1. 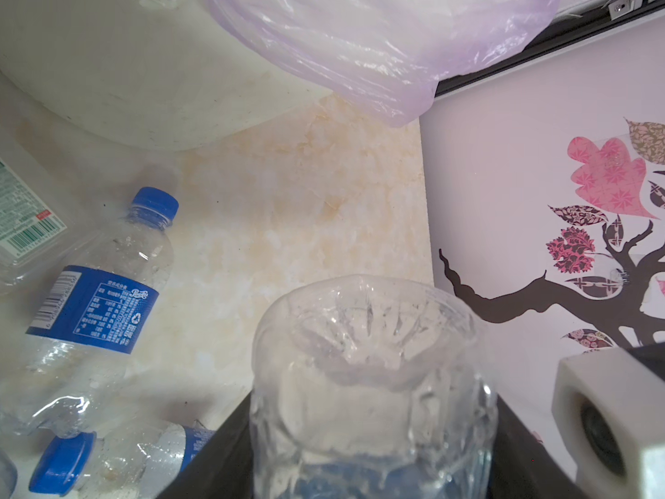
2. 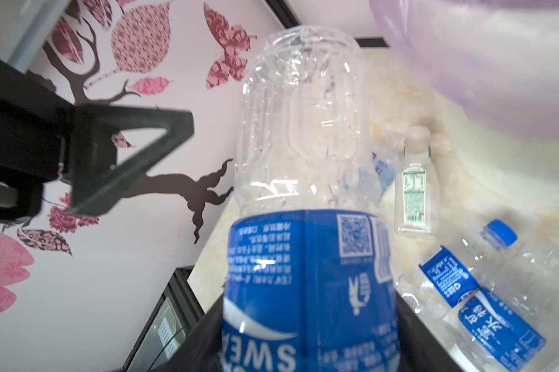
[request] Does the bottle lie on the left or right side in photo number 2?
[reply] right
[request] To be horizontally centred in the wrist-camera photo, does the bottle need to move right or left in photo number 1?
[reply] right
